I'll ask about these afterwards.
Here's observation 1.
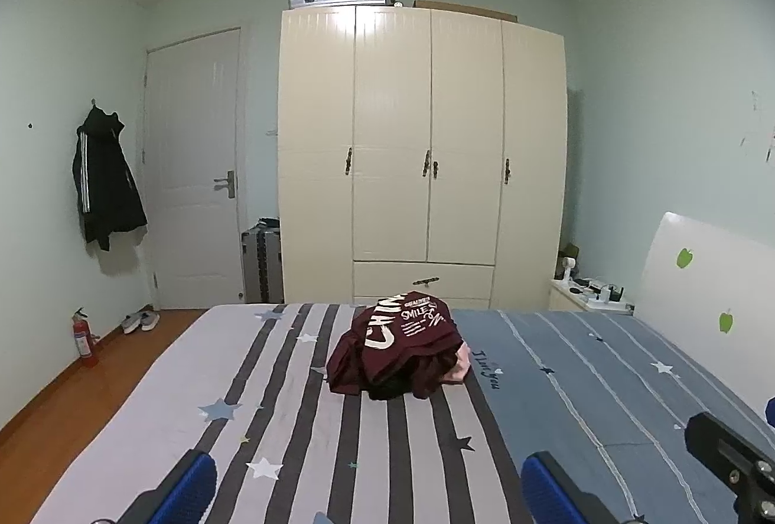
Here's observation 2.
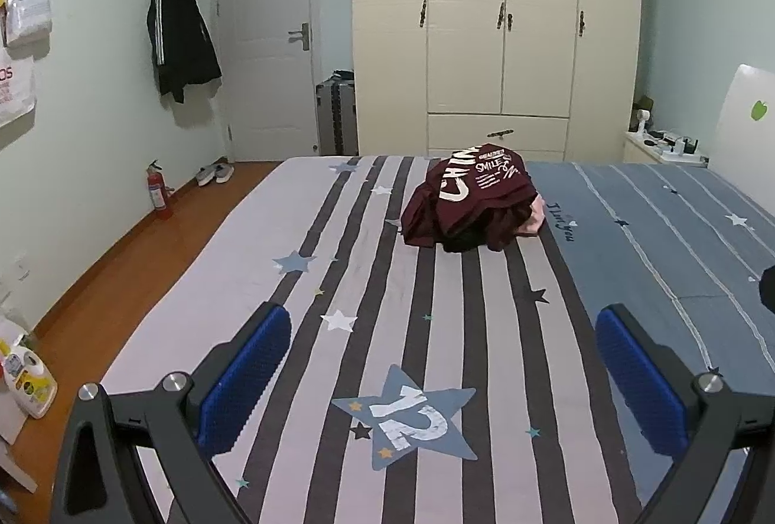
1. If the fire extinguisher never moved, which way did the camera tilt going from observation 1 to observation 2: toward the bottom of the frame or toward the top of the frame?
Toward the bottom of the frame.
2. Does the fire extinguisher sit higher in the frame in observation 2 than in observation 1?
Yes.
